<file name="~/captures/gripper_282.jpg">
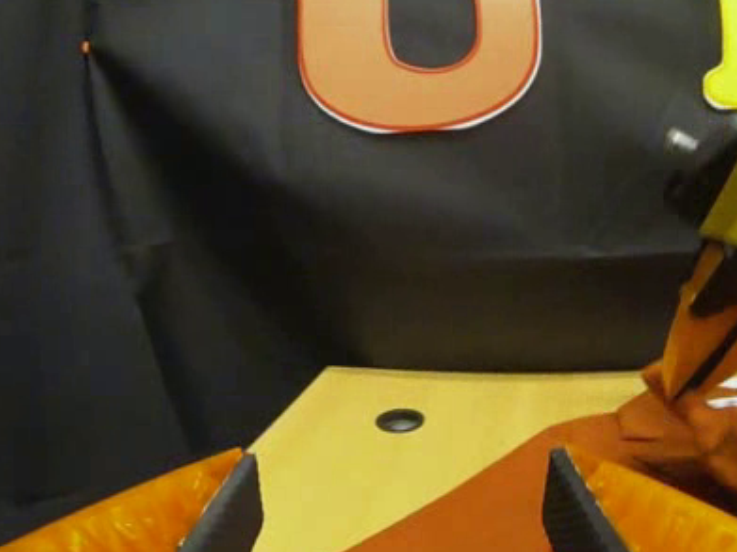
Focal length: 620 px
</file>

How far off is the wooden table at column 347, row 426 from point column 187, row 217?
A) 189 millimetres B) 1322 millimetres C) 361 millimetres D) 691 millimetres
C
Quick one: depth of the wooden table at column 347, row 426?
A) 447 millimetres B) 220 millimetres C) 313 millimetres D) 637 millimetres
D
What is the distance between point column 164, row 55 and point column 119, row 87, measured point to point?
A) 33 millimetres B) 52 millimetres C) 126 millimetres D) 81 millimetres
D
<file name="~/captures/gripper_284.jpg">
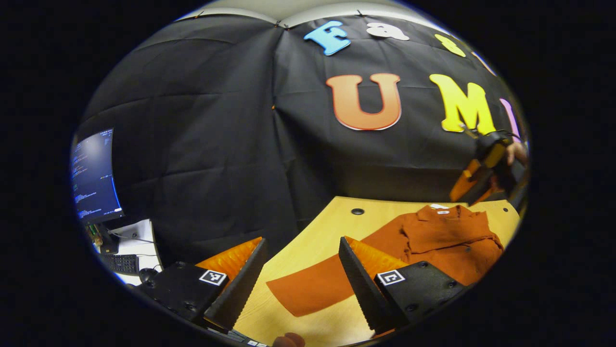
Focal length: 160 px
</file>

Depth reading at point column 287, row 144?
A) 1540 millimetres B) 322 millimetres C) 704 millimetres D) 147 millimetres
C
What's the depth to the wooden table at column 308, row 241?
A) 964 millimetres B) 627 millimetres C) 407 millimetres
C
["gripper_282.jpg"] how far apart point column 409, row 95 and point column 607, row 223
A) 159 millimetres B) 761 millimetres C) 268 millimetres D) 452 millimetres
C
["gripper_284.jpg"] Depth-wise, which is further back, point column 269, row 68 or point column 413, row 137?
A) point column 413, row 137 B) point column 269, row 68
B
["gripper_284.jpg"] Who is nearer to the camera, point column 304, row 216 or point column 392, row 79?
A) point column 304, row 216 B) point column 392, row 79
B
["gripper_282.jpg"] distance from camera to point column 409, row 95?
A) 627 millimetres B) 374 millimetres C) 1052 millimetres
A
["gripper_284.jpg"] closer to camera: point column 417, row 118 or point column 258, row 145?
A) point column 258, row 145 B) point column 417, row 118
B
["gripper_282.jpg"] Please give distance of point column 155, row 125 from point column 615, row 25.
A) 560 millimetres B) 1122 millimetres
A
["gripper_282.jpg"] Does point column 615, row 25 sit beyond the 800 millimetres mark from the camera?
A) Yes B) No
B
